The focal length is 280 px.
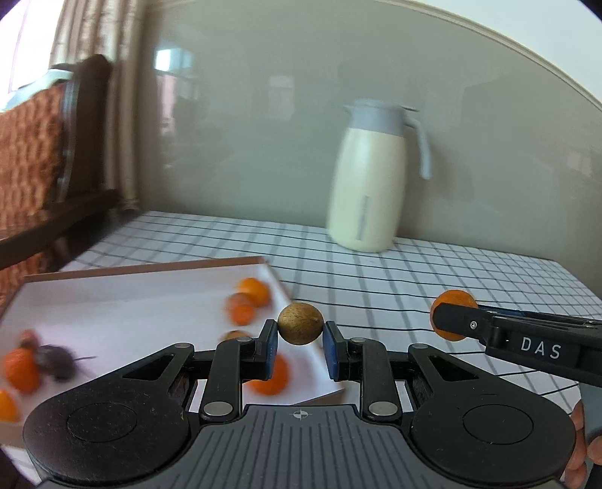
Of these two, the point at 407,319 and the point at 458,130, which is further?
the point at 458,130

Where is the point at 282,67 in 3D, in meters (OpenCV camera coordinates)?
(-0.039, -0.404, 0.489)

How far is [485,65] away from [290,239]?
24.47 inches

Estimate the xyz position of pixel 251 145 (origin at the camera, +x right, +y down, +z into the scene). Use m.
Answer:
(-0.106, -0.247, 0.565)

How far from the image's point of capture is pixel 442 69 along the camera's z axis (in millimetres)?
454

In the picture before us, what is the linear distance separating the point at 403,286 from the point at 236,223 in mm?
349

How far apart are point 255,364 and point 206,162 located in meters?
0.588

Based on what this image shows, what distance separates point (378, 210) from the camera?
461 millimetres

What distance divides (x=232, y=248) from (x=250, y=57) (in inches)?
16.34

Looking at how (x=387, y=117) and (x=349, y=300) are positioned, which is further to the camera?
(x=387, y=117)

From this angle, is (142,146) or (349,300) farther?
(142,146)

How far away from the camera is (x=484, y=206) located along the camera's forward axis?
0.572 metres

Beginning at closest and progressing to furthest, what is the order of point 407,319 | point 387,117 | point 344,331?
point 344,331
point 407,319
point 387,117

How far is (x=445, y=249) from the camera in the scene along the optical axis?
56.0 centimetres

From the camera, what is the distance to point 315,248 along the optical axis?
0.499 metres

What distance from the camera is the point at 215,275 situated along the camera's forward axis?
0.326m

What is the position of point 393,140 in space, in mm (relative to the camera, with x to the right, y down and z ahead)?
(155, -200, 422)

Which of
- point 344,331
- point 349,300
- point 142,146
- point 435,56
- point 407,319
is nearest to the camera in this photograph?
point 344,331

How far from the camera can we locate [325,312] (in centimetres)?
33.1

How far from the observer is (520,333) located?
0.317ft

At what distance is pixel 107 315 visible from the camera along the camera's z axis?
264 mm

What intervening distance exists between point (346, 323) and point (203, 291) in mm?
174

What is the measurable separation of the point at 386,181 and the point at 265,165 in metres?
0.270
